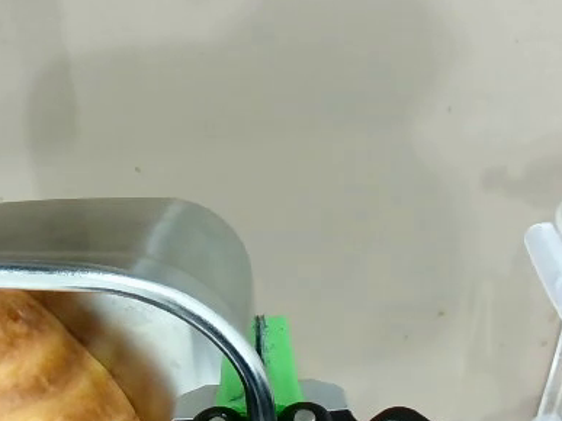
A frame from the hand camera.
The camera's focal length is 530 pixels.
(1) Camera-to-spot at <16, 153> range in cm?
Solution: Approximately 26.5 centimetres
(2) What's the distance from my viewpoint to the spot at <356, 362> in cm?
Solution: Approximately 30.2 centimetres
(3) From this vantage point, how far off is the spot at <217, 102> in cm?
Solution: Approximately 25.5 centimetres
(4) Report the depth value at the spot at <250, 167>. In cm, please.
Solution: Approximately 26.5 centimetres
